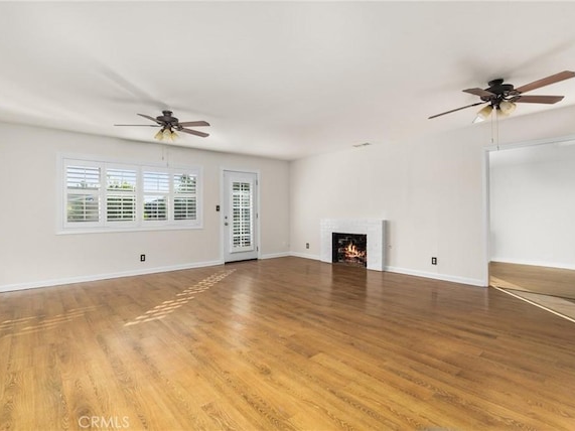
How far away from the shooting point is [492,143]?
4.69 m

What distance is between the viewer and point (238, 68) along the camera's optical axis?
9.31 feet

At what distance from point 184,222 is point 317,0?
202 inches

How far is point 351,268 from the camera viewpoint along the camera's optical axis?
6.20 meters

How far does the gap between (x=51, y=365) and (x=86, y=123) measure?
11.8 feet

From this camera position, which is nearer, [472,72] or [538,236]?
[472,72]

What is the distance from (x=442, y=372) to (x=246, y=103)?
3420 millimetres

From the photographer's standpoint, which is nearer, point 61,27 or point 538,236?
point 61,27

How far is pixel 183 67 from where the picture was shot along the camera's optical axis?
2.79m

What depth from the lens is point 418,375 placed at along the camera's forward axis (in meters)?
2.18

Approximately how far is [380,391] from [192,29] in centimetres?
290

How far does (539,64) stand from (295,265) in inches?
197

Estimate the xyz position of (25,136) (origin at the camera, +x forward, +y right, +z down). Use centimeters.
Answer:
(451, -411, -124)

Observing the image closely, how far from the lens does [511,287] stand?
4.76 meters

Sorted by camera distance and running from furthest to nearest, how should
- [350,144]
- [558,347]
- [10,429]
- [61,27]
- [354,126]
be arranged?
[350,144] → [354,126] → [558,347] → [61,27] → [10,429]

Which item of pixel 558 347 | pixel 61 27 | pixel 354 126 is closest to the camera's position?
pixel 61 27

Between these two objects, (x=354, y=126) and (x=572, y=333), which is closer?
(x=572, y=333)

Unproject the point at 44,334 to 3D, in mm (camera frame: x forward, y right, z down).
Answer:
(2823, -2379, 1169)

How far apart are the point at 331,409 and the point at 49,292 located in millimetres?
4580

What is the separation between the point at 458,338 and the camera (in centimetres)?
280

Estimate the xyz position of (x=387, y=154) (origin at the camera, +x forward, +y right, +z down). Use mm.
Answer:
(5989, 1989, -1219)

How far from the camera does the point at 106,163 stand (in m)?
5.22

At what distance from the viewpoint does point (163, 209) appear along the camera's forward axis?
5926 mm
